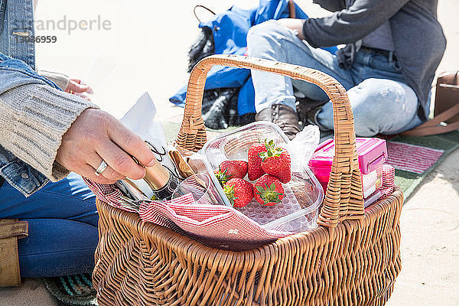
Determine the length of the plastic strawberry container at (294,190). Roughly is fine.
16 cm
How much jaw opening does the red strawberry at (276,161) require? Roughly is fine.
4 cm
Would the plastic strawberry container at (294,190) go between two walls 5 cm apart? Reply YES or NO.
NO
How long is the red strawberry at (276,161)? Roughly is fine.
6 cm
